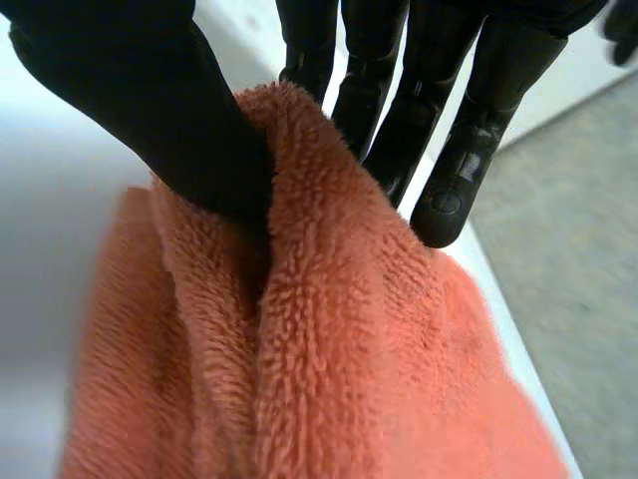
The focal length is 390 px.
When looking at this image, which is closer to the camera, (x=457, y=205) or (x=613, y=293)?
(x=457, y=205)

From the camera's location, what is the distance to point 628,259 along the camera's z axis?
570 mm

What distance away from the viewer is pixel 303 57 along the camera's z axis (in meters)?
0.141

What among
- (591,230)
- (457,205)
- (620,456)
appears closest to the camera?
(457,205)

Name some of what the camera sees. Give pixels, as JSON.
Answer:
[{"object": "fluffy orange towel", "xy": [329, 349]}]

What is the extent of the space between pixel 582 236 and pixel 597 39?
329 mm

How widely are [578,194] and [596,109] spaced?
181mm

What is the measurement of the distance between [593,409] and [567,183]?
1.220ft

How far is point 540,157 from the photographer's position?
2.437 feet

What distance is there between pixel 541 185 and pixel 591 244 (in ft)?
0.490

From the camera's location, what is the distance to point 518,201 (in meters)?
0.732

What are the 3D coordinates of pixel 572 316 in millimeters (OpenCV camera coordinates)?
(387, 121, 585)

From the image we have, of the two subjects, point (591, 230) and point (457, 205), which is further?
point (591, 230)

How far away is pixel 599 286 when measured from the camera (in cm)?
57.9

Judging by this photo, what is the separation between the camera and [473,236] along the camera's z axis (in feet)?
2.415

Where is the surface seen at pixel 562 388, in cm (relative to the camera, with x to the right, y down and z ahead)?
(35.1, 21.6, 55.2)

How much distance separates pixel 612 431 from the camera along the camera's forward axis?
498mm

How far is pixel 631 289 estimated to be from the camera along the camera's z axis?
0.552 metres
